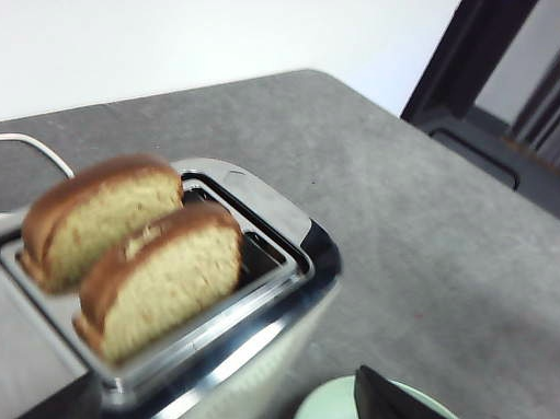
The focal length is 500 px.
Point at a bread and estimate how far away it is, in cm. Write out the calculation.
Position in the image: (86, 213)
Edges: (23, 265), (165, 162)
Apparent size = sqrt((165 - 23)^2 + (265 - 162)^2) = 175 px
Actual size ≈ 9.8 cm
Depth = focal length * actual size / apparent size = 500 * 9.8 / 175 = 28.0 cm
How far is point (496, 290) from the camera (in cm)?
68.6
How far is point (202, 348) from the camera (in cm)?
25.8
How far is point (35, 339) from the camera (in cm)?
23.6
